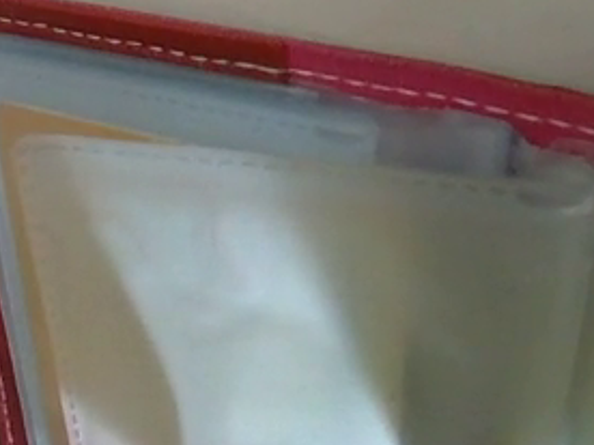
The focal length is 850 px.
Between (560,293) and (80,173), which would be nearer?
(560,293)

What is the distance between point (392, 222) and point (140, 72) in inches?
1.33

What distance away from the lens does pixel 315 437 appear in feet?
0.331

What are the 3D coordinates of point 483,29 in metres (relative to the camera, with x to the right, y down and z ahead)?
(0.017, -0.017, 0.075)

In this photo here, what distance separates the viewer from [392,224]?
0.082 meters

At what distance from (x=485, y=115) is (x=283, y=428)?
4.8cm

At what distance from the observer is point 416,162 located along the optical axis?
0.079m

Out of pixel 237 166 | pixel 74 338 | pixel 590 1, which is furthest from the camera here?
pixel 74 338

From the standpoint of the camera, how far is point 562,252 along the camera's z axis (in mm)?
74

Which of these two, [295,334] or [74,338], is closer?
[295,334]

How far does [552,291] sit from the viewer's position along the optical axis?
7.6cm

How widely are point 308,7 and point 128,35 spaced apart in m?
0.023

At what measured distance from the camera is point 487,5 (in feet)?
0.243

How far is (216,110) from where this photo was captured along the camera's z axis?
8.9 cm

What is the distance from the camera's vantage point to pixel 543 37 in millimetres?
72

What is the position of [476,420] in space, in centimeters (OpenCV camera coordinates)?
(1.8, 2.0, 8.6)
